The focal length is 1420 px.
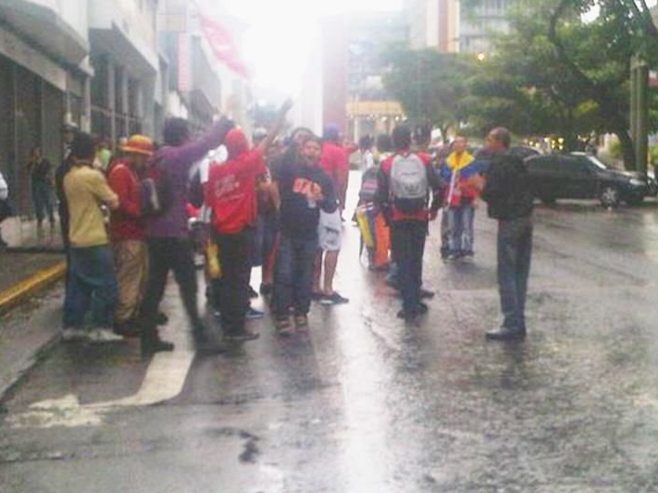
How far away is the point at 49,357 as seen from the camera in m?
11.1

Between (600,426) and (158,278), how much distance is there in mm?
4263

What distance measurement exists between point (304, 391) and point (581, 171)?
3003 centimetres

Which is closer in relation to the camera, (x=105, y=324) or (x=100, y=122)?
(x=105, y=324)

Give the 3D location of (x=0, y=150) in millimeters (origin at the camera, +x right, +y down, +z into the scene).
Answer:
(-5874, -1721, 25436)

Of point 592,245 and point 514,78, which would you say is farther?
point 514,78

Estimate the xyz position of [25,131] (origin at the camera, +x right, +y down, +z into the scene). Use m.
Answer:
(-6.01, -2.27, 28.17)

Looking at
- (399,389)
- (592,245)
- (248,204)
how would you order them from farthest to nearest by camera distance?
(592,245)
(248,204)
(399,389)

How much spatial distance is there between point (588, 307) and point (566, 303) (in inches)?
15.3

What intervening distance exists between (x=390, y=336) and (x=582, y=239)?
480 inches

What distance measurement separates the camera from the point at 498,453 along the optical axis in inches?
291

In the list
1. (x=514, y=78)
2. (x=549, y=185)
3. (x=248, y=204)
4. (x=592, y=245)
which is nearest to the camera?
(x=248, y=204)

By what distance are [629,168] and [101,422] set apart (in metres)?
39.1

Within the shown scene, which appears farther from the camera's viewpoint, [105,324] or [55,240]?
[55,240]

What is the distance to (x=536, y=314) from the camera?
1314 centimetres

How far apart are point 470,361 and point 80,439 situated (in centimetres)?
352

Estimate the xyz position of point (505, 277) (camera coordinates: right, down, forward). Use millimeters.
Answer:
(1454, 259, 11658)

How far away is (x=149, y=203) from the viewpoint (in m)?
11.0

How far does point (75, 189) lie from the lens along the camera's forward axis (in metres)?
11.4

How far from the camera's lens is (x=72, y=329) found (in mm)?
11858

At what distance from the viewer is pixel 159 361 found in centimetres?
1068

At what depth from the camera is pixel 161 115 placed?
180ft

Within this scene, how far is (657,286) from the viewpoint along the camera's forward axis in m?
15.3
